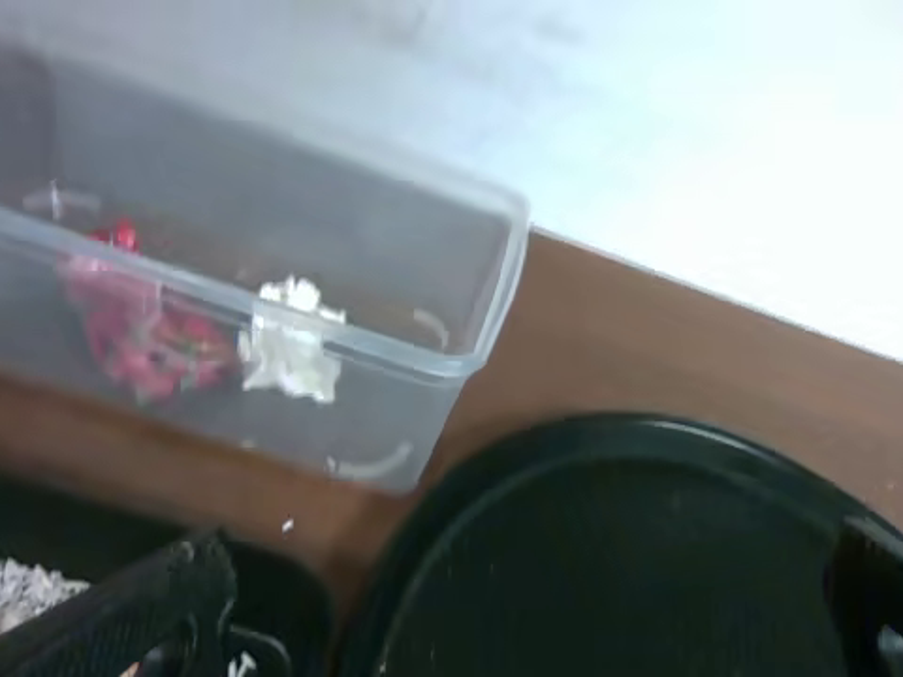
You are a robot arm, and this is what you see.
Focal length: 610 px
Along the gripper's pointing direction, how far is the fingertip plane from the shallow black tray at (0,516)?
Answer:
10.2 centimetres
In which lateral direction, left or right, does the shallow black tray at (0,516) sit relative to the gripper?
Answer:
left
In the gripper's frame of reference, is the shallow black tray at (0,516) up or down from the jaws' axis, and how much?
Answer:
8.5 centimetres down
